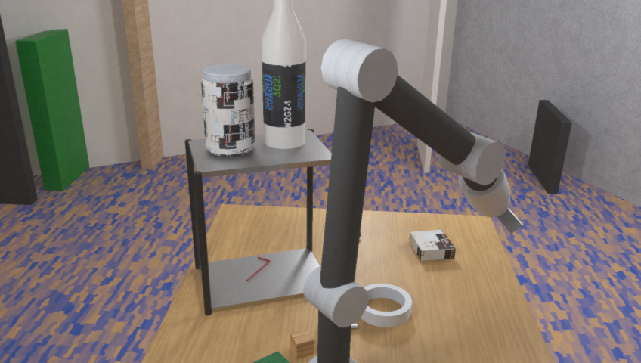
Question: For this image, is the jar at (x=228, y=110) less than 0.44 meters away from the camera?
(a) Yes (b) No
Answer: (b)

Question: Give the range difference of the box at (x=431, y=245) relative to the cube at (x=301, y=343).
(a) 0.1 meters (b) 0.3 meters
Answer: (b)

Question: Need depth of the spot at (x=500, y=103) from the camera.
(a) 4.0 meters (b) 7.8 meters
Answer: (a)

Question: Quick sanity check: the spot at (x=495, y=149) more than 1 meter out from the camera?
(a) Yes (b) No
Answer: (b)

